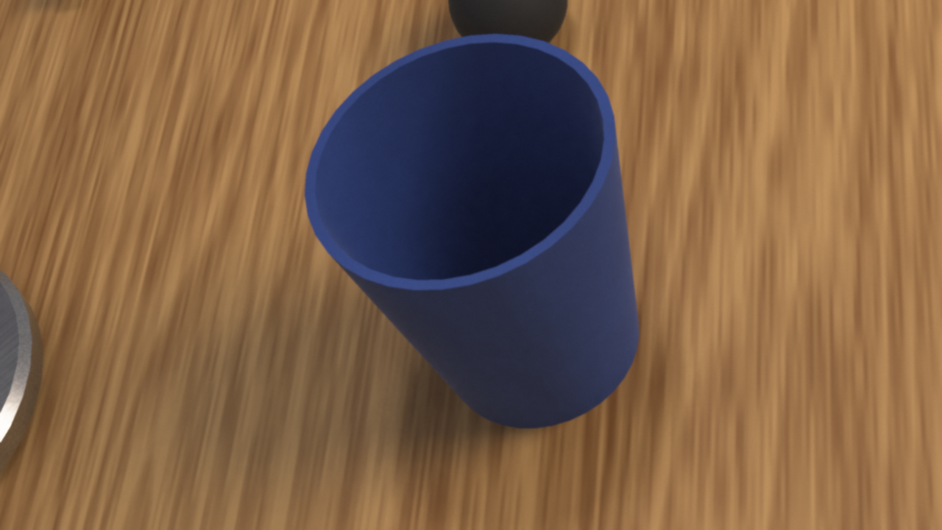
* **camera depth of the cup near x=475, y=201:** 0.535 m
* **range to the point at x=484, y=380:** 0.498 m
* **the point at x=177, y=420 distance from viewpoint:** 0.565 m
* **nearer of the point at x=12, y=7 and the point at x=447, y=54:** the point at x=447, y=54
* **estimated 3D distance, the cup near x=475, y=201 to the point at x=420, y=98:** 0.043 m
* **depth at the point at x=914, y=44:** 0.569 m
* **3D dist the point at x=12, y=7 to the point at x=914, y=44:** 0.346 m
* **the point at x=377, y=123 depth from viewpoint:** 0.503 m
